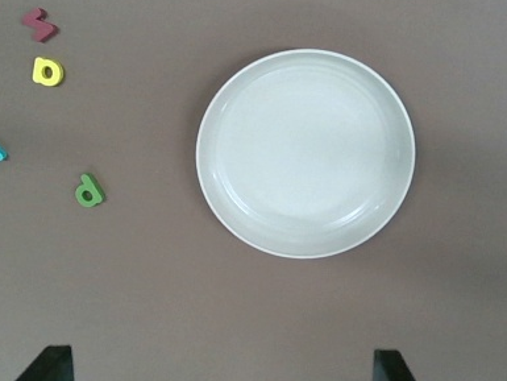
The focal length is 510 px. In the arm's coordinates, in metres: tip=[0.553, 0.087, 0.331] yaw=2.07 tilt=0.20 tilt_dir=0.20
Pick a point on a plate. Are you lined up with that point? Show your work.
Plate: at (306, 146)
Where the gripper would land: (267, 132)
Offset right in the image ≈ 0.037 m
Offset up in the image ≈ -0.013 m
Image right, in the arm's axes = (cos(yaw), sin(yaw)) = (cos(2.07), sin(2.07)) = (-0.479, 0.878)
Image up, in the arm's axes = (-sin(yaw), cos(yaw)) = (-0.878, -0.479)
Move = offset right × image right + offset up × image up = 0.037 × (-0.479, 0.878) + (-0.013) × (-0.878, -0.479) = (-0.006, 0.039) m
Target = tip + move = (0.553, 0.087) + (-0.006, 0.039) = (0.547, 0.126) m
Distance to move = √((-0.006)² + 0.039²) = 0.039 m
Lined up (within 0.02 m)? 0.039 ≥ 0.02, so no
